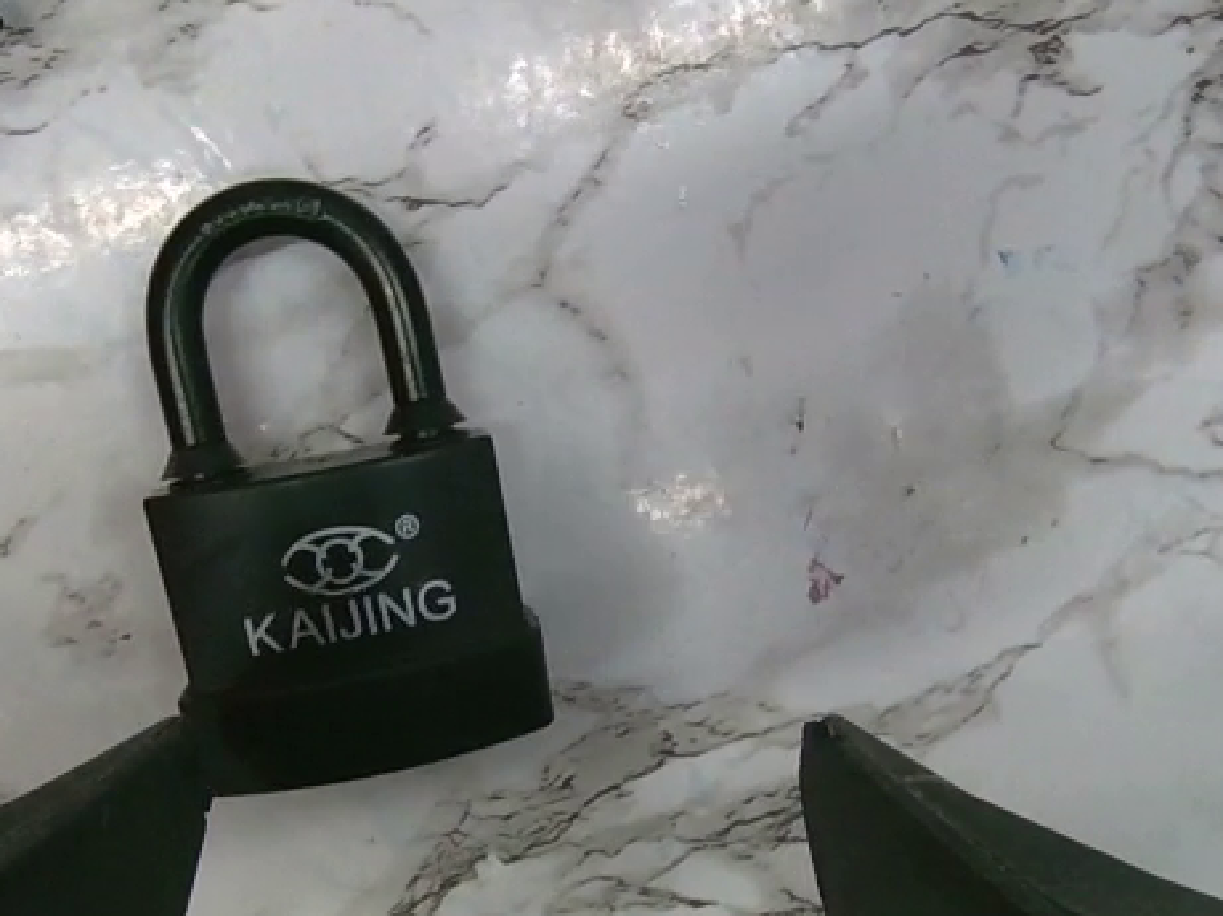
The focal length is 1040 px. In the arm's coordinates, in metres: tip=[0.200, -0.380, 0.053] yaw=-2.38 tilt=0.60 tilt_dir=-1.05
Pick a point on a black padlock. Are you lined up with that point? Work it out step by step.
Black padlock: at (356, 627)
Going straight down, the gripper lands at: (493, 705)
Offset right in the image ≈ -0.020 m
Offset up in the image ≈ 0.014 m
Image right, in the arm's axes = (cos(yaw), sin(yaw)) = (cos(-2.38), sin(-2.38)) = (-0.724, -0.690)
Image up, in the arm's axes = (-sin(yaw), cos(yaw)) = (0.690, -0.724)
Move = offset right × image right + offset up × image up = -0.020 × (-0.724, -0.690) + 0.014 × (0.690, -0.724) = (0.024, 0.004) m
Goal = tip + move = (0.200, -0.380) + (0.024, 0.004) = (0.224, -0.376) m
Distance to move = √(0.024² + 0.004²) = 0.024 m
Lined up (within 0.02 m)? 0.024 ≥ 0.02, so no
